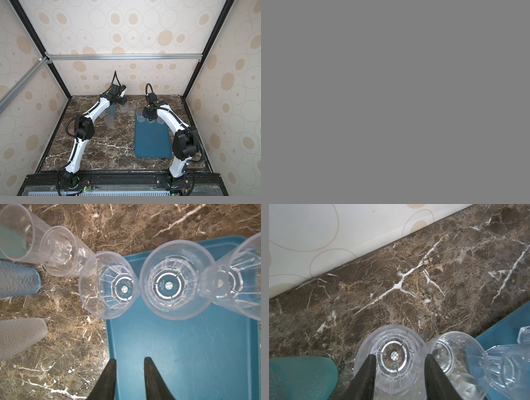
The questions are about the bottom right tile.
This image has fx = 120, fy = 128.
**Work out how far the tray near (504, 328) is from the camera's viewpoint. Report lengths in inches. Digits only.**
9.1

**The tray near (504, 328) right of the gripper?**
yes

